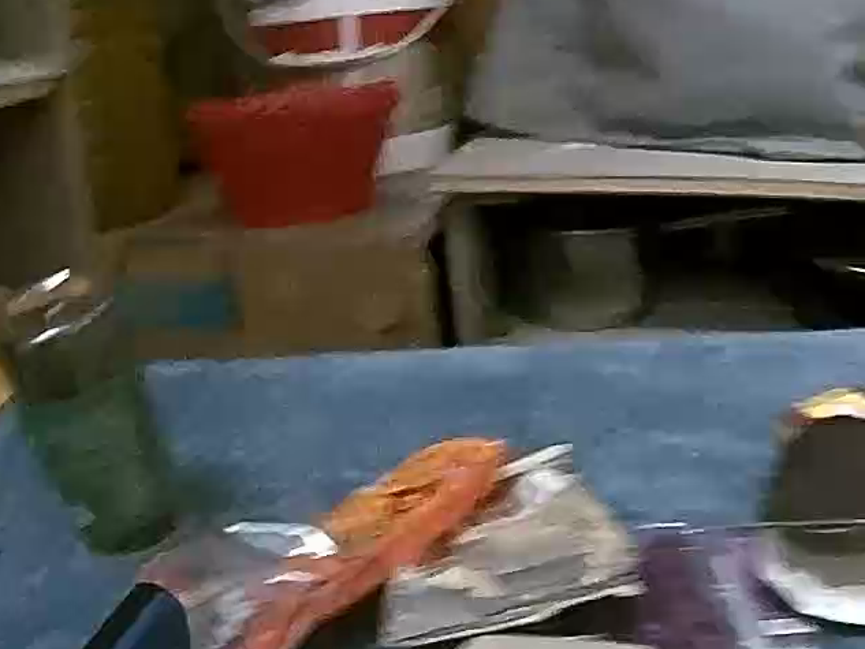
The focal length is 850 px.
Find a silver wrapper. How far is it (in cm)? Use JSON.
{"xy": [514, 563], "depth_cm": 29.5}
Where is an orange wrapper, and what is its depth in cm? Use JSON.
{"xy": [391, 537], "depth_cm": 30.5}
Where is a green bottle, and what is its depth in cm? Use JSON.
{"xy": [92, 426], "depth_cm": 29.0}
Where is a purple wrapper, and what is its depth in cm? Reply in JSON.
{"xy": [698, 611], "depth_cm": 29.3}
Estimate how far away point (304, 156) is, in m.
0.769
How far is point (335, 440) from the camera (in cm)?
41.3
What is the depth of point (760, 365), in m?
0.464
